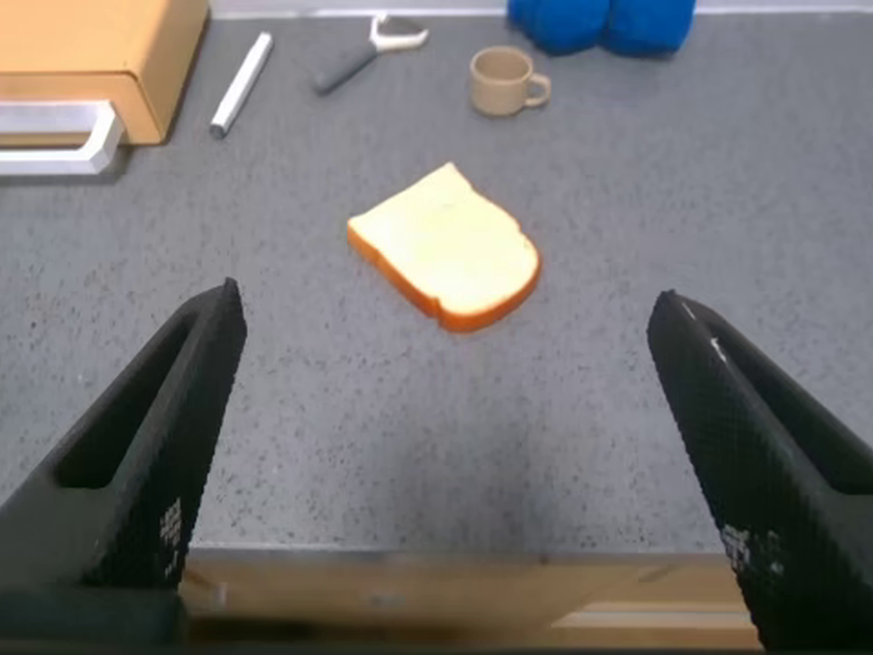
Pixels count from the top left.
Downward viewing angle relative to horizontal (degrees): 58°
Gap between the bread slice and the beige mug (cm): 9.6 cm
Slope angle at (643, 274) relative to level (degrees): 0°
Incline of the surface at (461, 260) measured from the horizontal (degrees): 1°
